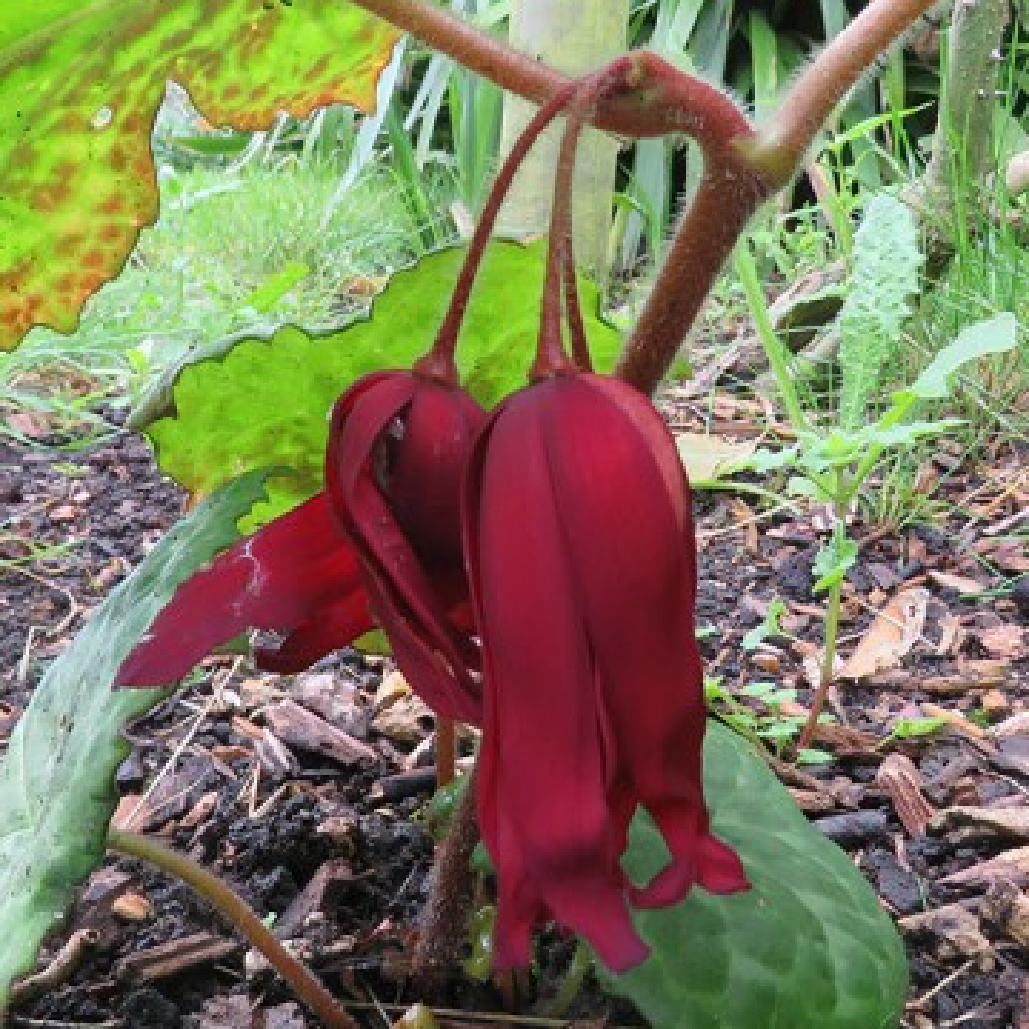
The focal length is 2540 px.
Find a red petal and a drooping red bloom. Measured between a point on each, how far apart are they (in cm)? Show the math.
Red petal: at (541, 710), depth ~ 25.5 cm
Drooping red bloom: at (584, 661), depth ~ 25.5 cm
Gap across the image ~ 0.6 cm
Depth gap = 25.5 - 25.5 = 0.0 cm
Distance = sqrt(gap across the image**2 + depth gap**2) = sqrt(0.6**2 + 0.0**2) = 0.6 cm
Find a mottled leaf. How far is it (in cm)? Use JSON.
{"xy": [315, 370], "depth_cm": 33.7}
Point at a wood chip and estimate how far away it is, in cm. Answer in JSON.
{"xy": [315, 736], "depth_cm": 41.9}
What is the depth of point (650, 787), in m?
0.26
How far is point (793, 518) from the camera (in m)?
0.53
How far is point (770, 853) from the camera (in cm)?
32.0
